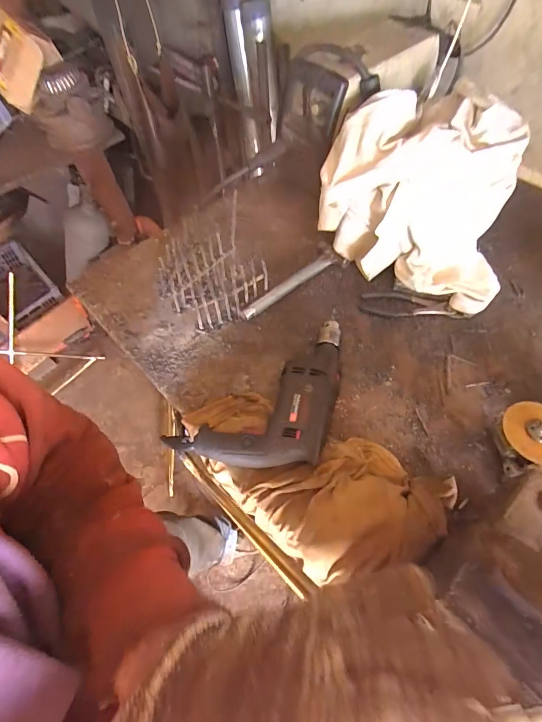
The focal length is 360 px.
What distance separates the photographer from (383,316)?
624 mm

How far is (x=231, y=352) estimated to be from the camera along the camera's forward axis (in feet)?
1.980

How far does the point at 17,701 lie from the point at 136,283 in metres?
0.599

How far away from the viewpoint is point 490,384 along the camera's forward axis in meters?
0.564

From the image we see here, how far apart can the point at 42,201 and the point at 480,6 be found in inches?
55.76

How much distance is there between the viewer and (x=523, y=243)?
27.92 inches

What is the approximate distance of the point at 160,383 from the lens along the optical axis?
565 mm

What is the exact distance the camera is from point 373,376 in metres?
0.587

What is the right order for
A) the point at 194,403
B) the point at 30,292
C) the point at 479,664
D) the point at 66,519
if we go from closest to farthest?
the point at 479,664 < the point at 66,519 < the point at 194,403 < the point at 30,292

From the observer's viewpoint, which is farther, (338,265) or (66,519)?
(338,265)

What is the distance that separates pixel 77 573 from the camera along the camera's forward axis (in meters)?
0.234

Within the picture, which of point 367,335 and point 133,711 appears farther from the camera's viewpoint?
point 367,335

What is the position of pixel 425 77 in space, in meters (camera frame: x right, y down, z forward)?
(0.291, -0.533, 0.669)

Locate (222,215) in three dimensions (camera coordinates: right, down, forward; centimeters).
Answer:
(-10.4, -30.9, 75.7)

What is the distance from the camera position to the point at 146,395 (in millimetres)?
1379

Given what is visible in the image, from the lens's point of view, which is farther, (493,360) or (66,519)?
(493,360)

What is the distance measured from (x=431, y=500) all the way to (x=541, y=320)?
1.446 ft

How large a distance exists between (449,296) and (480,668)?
0.545 m

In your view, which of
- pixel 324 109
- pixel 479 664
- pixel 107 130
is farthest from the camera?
pixel 107 130

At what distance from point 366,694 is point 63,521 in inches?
8.36

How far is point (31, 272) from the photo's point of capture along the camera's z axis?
4.606ft

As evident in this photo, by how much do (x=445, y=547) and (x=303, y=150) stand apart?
2.296 feet

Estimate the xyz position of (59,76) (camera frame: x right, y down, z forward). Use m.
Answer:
(-0.502, -0.677, 0.846)
